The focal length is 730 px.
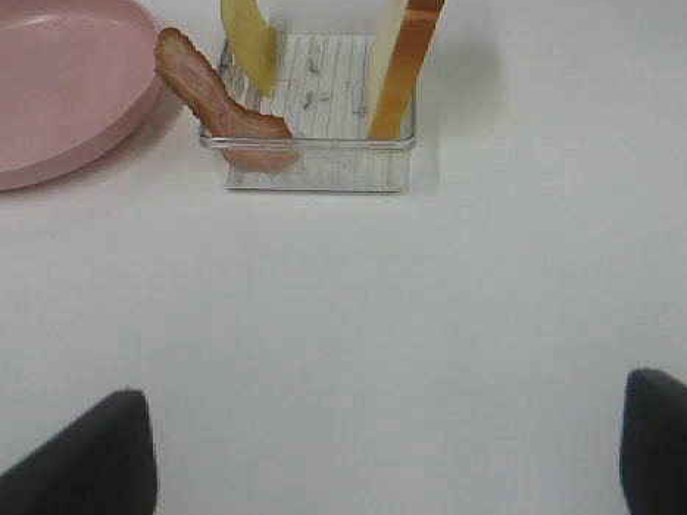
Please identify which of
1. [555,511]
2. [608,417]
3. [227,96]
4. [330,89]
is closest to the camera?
[555,511]

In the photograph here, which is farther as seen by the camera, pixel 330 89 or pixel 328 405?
pixel 330 89

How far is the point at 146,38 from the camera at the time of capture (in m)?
0.558

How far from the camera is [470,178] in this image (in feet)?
1.571

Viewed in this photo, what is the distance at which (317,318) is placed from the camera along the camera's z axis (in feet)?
1.371

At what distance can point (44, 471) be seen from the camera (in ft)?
0.304

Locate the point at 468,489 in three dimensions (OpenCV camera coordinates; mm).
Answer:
(60, 110, 352)

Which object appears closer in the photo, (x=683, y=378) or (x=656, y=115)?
(x=683, y=378)

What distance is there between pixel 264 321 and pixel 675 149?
0.296m

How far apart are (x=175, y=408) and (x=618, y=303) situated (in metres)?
0.249

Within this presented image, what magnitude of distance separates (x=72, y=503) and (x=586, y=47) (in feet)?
1.795

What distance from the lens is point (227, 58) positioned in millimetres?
502

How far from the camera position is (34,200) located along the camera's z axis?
486 millimetres

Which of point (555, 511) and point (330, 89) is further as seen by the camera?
point (330, 89)

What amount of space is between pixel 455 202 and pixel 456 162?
3.6 cm

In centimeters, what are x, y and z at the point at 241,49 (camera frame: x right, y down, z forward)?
(-7.0, -14.5, 51.2)

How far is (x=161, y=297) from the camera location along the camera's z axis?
1.420 feet

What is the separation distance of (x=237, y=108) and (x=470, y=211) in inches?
6.28

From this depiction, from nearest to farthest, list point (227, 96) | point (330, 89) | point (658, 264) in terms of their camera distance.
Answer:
point (658, 264), point (227, 96), point (330, 89)

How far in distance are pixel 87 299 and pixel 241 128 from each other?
0.136m

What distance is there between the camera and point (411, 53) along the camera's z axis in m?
0.435

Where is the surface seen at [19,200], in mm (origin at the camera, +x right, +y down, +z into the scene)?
(-208, -37, 486)

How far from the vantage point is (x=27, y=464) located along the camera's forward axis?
0.312 feet
